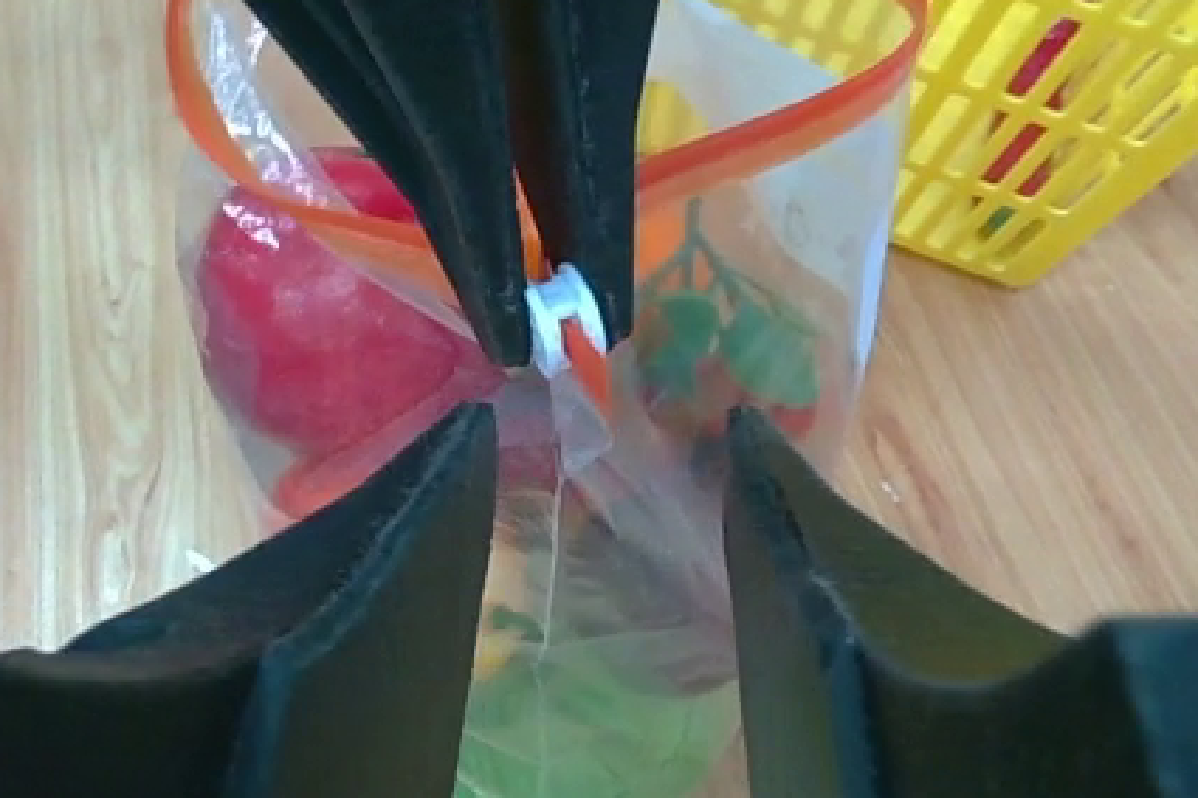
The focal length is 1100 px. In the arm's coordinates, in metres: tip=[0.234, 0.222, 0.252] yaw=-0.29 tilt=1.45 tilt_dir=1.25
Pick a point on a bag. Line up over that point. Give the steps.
Bag: at (339, 351)
Spot straight below the gripper: (468, 762)
Error right in the image ≈ -0.043 m
Error up in the image ≈ 0.047 m
Image right, in the arm's axes = (cos(yaw), sin(yaw)) = (cos(-0.29), sin(-0.29)) = (0.958, -0.286)
Image up, in the arm's axes = (-sin(yaw), cos(yaw)) = (0.286, 0.958)
Move = error right · image right + error up · image up = -0.043 · (0.958, -0.286) + 0.047 · (0.286, 0.958) = (-0.028, 0.057) m
New position = tip + move = (0.234, 0.222) + (-0.028, 0.057) = (0.206, 0.279) m
Length of the move = √((-0.028)² + 0.057²) = 0.064 m
Lined up before moving (within 0.02 m)? 0.064 ≥ 0.02, so no
